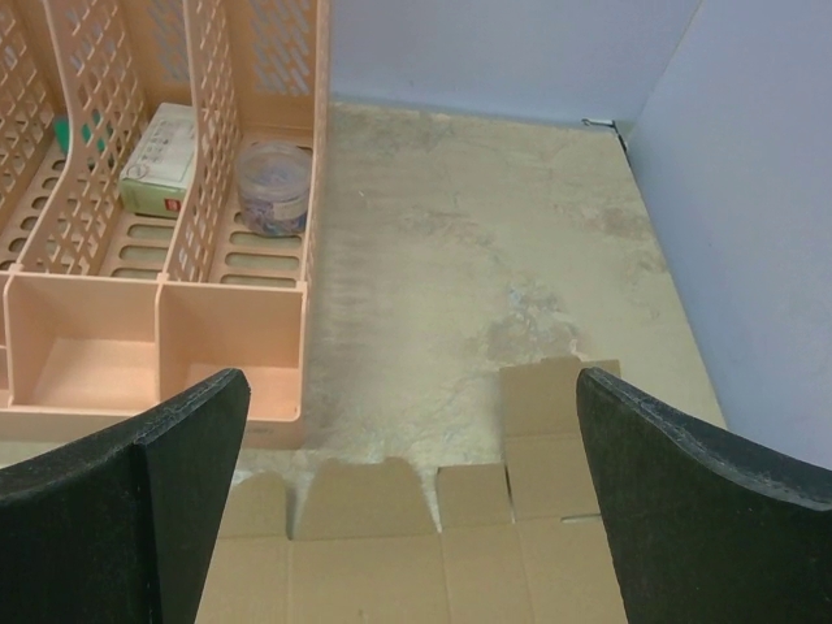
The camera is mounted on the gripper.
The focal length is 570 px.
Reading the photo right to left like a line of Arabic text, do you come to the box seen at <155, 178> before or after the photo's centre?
after

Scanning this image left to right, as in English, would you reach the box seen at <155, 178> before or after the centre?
before

